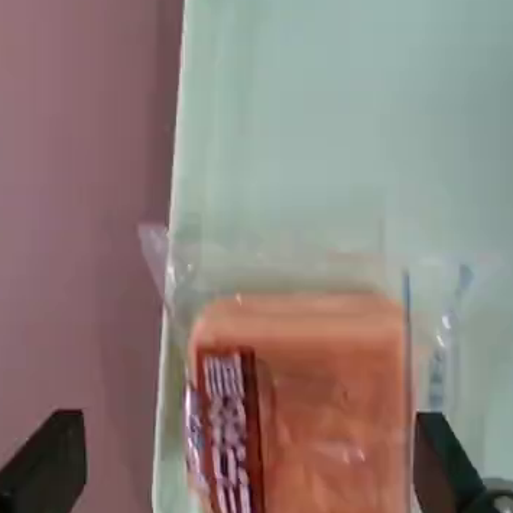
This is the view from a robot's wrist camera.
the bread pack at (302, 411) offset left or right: 1.4 cm to the right
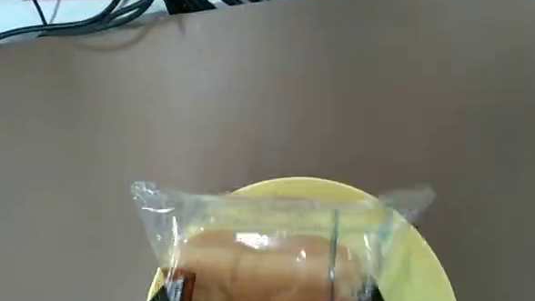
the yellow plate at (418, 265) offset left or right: 8.3 cm to the right
